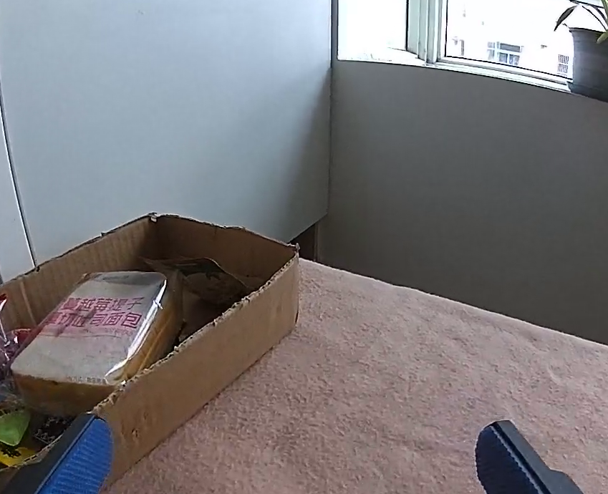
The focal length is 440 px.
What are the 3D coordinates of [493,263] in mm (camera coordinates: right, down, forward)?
(352, 25, 769)

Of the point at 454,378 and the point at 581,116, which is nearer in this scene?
the point at 454,378

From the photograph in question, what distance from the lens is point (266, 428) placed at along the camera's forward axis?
24.5 centimetres

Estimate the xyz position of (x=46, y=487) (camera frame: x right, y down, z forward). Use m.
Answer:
(-0.052, 0.047, 0.067)

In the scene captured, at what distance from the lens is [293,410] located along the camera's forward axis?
0.848 ft

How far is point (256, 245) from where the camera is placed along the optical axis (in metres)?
0.34

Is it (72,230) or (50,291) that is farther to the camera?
(72,230)

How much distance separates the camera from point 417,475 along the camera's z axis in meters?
0.21

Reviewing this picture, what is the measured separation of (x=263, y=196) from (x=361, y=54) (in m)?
0.42

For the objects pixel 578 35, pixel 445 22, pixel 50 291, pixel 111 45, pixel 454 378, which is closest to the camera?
pixel 454 378

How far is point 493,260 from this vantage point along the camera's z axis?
76.7 cm

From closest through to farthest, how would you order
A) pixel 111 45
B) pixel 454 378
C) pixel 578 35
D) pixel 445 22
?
pixel 454 378
pixel 111 45
pixel 578 35
pixel 445 22

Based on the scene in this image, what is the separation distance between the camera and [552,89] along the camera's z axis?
0.62 m

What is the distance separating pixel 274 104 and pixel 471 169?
1.166 feet

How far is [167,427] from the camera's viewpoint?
0.749ft

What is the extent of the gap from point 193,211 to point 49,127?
0.777 ft

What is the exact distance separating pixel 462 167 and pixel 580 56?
1.009ft

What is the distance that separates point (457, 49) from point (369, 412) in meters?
1.42

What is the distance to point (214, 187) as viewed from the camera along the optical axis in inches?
22.61

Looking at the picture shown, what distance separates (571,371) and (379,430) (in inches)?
6.62

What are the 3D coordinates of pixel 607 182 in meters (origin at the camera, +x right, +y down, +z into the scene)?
(0.513, -0.124, 0.614)

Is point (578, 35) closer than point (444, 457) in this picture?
No

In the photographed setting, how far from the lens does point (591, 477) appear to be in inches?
7.77
